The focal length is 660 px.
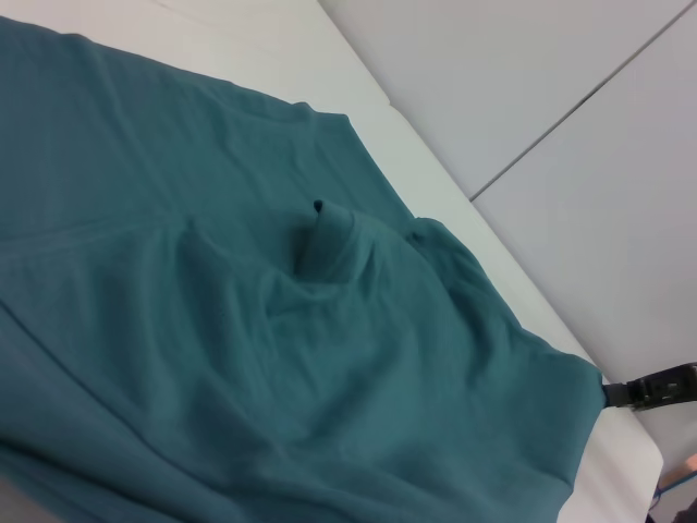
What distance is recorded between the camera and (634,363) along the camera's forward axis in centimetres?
86.3

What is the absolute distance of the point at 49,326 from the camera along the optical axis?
26.9 cm

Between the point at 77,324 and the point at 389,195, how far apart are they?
433 mm

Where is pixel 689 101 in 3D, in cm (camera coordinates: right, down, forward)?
(42.3, -19.9, 81.3)

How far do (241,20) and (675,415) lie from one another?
70.3 cm

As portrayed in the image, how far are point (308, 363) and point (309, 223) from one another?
0.476 feet

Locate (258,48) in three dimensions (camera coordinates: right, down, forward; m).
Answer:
(-0.087, -0.228, 0.698)

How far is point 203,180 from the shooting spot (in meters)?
0.432

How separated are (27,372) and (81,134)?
0.171m

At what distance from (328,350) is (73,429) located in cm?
18.8

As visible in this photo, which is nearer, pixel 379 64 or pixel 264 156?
pixel 264 156

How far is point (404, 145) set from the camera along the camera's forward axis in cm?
88.0

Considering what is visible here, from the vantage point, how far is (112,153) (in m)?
0.380

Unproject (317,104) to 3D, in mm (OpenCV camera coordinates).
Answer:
(-26, -175, 720)

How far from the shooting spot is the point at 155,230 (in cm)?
36.1

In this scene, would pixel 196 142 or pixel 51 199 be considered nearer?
pixel 51 199

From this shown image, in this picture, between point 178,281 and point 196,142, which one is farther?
point 196,142

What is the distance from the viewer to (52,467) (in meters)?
0.234

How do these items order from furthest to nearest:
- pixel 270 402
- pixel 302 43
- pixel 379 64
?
1. pixel 379 64
2. pixel 302 43
3. pixel 270 402

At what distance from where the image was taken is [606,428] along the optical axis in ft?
2.398

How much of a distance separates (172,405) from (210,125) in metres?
0.264

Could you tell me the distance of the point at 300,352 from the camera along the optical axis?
0.384m

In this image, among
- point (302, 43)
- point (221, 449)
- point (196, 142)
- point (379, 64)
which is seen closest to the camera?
point (221, 449)
